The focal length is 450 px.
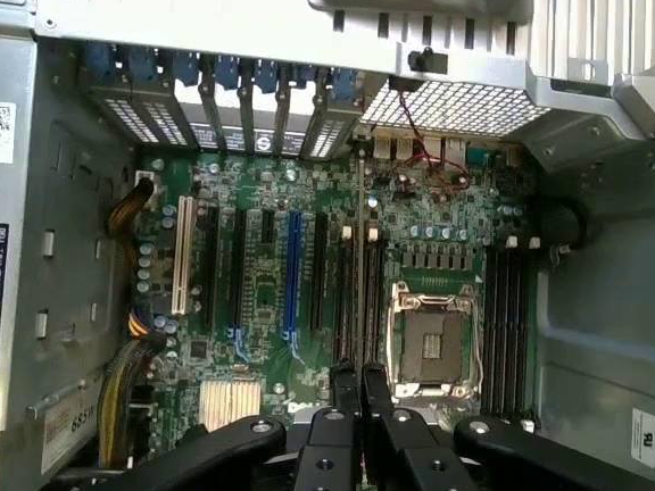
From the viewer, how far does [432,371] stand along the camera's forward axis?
0.355 m

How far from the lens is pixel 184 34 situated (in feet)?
0.635

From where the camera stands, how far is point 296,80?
0.239 meters

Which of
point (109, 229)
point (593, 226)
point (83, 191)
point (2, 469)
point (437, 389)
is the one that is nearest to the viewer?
point (2, 469)

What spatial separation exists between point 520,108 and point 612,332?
0.158m

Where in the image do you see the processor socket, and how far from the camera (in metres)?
(430, 341), 0.357 metres

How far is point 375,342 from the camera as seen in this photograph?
0.350 meters

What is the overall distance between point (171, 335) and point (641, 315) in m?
0.312

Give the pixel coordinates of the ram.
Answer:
[359, 249]

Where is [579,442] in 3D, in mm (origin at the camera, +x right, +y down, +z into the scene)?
(179, 140, 315)

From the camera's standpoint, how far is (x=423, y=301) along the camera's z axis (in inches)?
14.05

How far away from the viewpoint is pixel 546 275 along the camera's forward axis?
1.212 ft

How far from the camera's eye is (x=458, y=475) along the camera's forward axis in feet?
0.266

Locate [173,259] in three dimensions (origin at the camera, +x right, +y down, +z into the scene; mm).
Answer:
(-115, 11, 332)

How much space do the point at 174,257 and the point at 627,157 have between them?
1.018ft

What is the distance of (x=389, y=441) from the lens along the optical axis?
0.330 ft

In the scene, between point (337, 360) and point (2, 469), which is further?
point (337, 360)

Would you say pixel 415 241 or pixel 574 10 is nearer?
pixel 415 241

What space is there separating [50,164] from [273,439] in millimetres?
177
